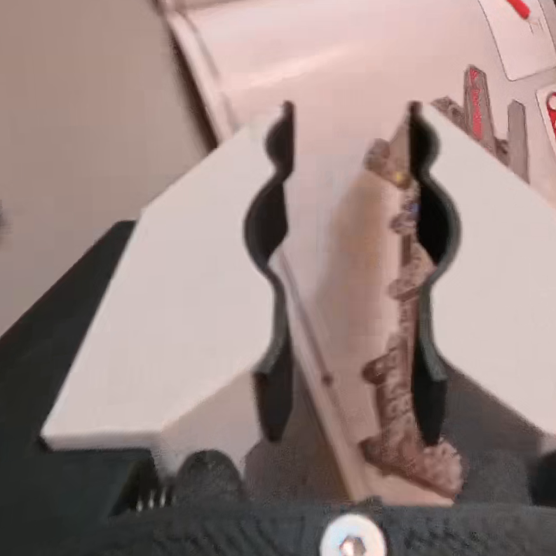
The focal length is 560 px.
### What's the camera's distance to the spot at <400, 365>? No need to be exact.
18 cm

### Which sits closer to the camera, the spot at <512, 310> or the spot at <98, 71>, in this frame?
the spot at <512, 310>

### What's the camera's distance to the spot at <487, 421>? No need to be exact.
7 cm

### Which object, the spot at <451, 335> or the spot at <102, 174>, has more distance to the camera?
the spot at <102, 174>

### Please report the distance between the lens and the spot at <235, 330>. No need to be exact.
8 cm

